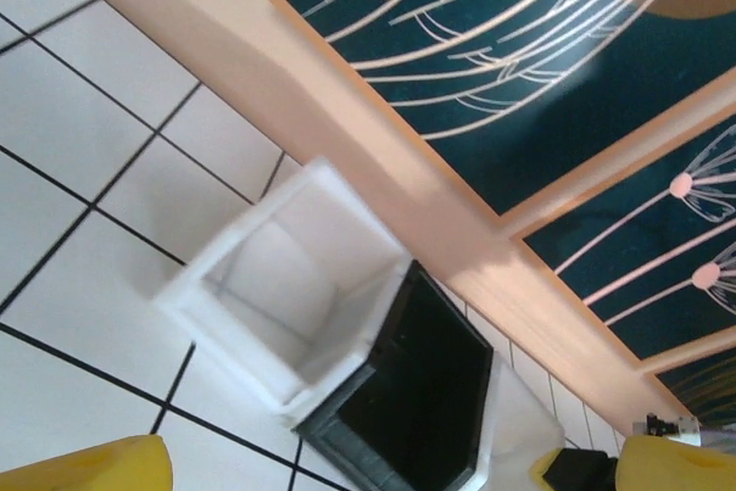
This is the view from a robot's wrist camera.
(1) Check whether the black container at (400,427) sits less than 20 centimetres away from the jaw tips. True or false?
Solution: False
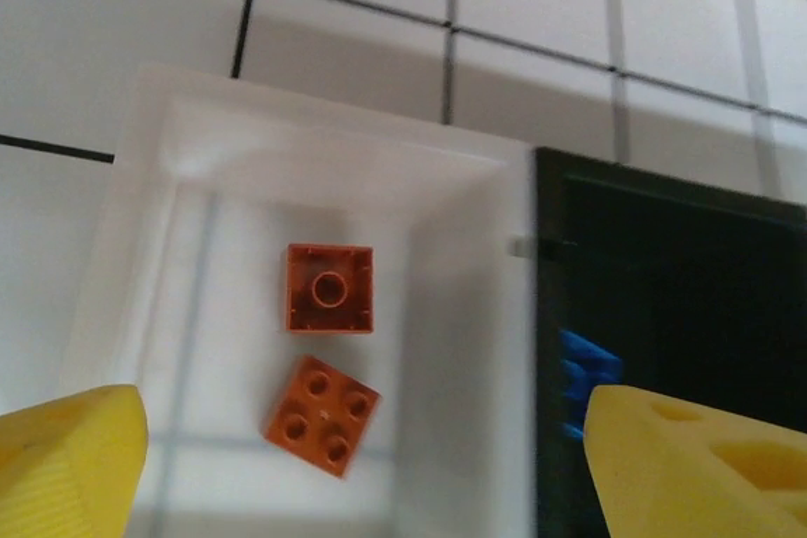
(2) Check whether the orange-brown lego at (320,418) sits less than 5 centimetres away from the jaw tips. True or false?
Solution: False
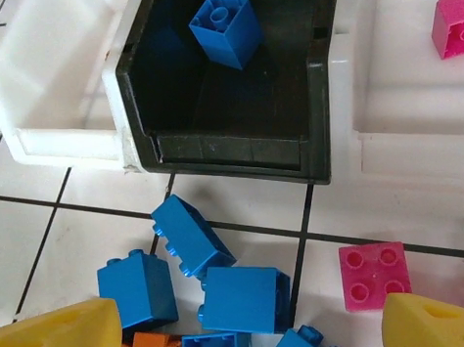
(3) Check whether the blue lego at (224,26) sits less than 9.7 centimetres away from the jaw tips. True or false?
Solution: False
